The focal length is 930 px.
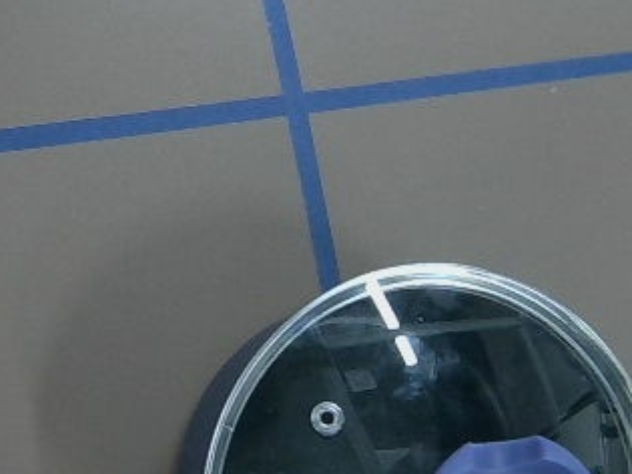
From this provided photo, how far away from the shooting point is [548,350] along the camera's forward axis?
14.75 inches

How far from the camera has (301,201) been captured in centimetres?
42.4

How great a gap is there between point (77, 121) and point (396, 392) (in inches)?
7.22

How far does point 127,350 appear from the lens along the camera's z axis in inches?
15.32

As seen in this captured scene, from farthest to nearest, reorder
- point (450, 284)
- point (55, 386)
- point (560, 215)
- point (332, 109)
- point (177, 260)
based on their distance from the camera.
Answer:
point (560, 215)
point (332, 109)
point (177, 260)
point (55, 386)
point (450, 284)

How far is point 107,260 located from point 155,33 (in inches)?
4.13

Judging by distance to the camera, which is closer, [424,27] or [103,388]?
[103,388]

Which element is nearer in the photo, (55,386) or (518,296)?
(518,296)

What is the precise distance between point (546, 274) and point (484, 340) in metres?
0.074

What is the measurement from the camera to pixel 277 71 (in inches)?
16.90

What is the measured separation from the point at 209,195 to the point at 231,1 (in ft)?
0.302

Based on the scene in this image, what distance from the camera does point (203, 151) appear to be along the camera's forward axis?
413 millimetres

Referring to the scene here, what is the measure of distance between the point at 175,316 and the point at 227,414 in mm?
96

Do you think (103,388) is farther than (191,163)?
No

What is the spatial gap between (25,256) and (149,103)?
3.42 inches

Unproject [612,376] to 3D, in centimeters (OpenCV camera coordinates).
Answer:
(11.0, 5.2, 36.1)

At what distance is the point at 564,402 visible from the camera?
0.384 metres

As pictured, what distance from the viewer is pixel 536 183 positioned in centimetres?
46.3

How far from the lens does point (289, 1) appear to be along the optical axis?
1.432 ft

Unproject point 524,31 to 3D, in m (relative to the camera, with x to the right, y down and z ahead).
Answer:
(0.102, -0.101, 0.473)

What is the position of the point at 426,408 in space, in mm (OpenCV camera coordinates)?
(48, 76, 419)

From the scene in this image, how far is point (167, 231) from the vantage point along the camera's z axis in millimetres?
402

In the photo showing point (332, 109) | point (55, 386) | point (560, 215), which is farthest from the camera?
point (560, 215)
